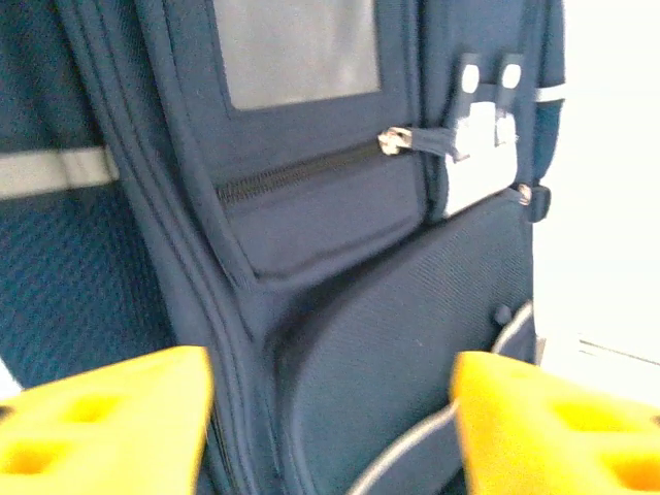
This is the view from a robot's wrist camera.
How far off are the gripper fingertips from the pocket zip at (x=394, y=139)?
The fingertips are 12.8 centimetres from the pocket zip at (x=394, y=139).
